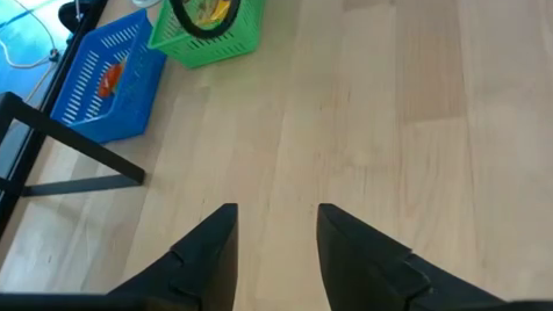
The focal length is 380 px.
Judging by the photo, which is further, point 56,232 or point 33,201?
point 33,201

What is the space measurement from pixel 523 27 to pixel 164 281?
1.023 ft

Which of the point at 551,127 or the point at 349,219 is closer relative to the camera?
the point at 349,219

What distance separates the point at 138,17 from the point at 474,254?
414 mm

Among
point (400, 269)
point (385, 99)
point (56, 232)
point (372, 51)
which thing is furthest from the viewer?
point (56, 232)

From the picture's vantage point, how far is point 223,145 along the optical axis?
1.160 feet

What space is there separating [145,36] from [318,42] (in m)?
0.204

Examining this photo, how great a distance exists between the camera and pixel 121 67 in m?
0.455

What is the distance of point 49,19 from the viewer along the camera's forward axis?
9.952 feet

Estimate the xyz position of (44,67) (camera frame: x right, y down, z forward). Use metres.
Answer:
(-1.724, -0.654, 2.636)

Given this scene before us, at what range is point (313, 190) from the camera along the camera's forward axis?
291 millimetres

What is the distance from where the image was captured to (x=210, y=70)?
414 mm

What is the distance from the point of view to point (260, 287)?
27.2 centimetres

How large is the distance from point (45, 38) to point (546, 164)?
3.478 m

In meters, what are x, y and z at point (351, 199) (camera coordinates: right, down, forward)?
(0.053, 0.031, 0.275)

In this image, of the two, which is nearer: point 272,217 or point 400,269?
point 400,269

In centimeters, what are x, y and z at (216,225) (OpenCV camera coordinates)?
(-1.4, 1.6, 8.7)

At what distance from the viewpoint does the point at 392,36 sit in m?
0.326

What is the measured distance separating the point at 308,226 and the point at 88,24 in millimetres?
535

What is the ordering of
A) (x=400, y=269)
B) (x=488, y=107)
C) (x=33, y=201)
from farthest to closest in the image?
(x=33, y=201) > (x=488, y=107) > (x=400, y=269)

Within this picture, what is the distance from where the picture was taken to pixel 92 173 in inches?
16.66

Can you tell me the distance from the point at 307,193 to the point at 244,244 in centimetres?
6.3

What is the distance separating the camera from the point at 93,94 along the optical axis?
0.464 metres
